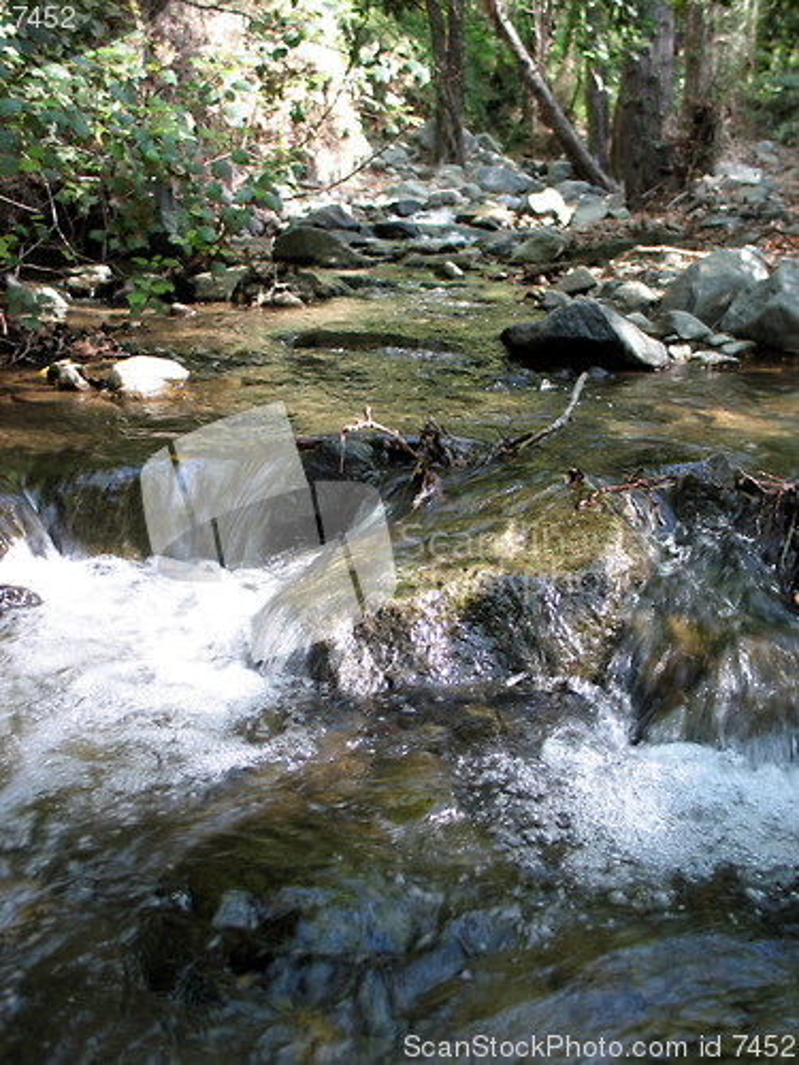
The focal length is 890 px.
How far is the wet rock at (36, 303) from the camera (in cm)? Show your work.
Edge pixels: (3, 300), (69, 307)
Physical size ~ 38.2 cm
Size in pixels = sqrt((69 - 3)**2 + (307 - 300)**2) = 66 px
Depth = focal length * physical size / size in pixels = 890 * 38.2 / 66 = 515.1 cm
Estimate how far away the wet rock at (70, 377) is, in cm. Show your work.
Edge pixels: (45, 376), (89, 381)
Physical size ~ 26.7 cm
Size in pixels = sqrt((89 - 45)**2 + (381 - 376)**2) = 44 px
Depth = focal length * physical size / size in pixels = 890 * 26.7 / 44 = 540.1 cm
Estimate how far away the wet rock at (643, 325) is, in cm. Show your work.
Edge pixels: (629, 313), (661, 337)
Physical size ~ 30.4 cm
Size in pixels = sqrt((661 - 629)**2 + (337 - 313)**2) = 40 px
Depth = focal length * physical size / size in pixels = 890 * 30.4 / 40 = 676.4 cm
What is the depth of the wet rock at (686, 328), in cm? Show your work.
Edge pixels: (661, 317), (711, 335)
Physical size ~ 39.3 cm
Size in pixels = sqrt((711 - 661)**2 + (335 - 317)**2) = 53 px
Depth = focal length * physical size / size in pixels = 890 * 39.3 / 53 = 659.9 cm
